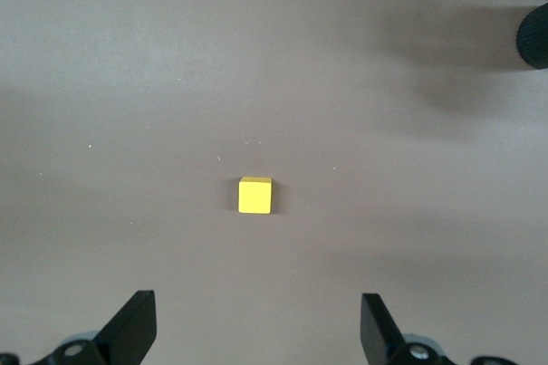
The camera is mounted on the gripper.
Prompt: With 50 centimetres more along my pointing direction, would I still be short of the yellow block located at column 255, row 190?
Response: No.

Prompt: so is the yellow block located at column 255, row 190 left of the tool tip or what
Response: Yes.

